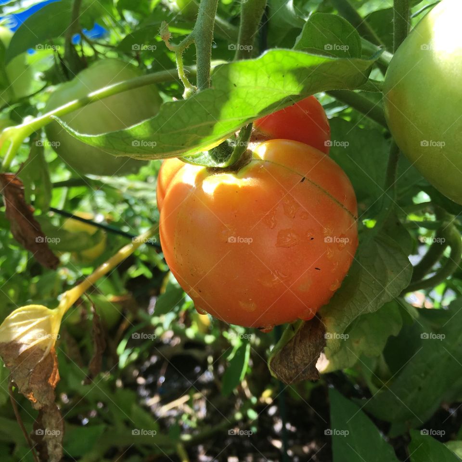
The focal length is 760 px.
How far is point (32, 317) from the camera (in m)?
0.374
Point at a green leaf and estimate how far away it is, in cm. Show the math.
Pixel: (231, 102)
Opposite edges: (89, 143), (370, 59)
Apparent span = √((370 − 89)² + (143 − 59)²) = 293 px
Real span ≈ 10.8 cm
Distance = focal length × real span ÷ apparent span = 760 × 10.8 ÷ 293 = 28.0 cm
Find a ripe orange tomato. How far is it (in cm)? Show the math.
Pixel: (261, 235)
Opposite edges: (167, 262), (356, 207)
Apparent span = √((356 − 167)² + (262 − 207)²) = 197 px
Real span ≈ 8.2 cm
Distance = focal length × real span ÷ apparent span = 760 × 8.2 ÷ 197 = 31.6 cm
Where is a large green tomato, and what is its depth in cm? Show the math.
Pixel: (101, 117)
Opposite edges: (74, 168), (129, 64)
Apparent span = √((129 − 74)² + (168 − 64)²) = 118 px
Real span ≈ 6.8 cm
Distance = focal length × real span ÷ apparent span = 760 × 6.8 ÷ 118 = 43.8 cm
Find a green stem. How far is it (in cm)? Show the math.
Pixel: (361, 105)
Opposite edges: (332, 90), (387, 125)
Apparent span = √((387 − 332)² + (125 − 90)²) = 65 px
Real span ≈ 3.4 cm
Distance = focal length × real span ÷ apparent span = 760 × 3.4 ÷ 65 = 39.8 cm
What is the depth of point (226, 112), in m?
0.282
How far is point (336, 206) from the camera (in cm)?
32.1
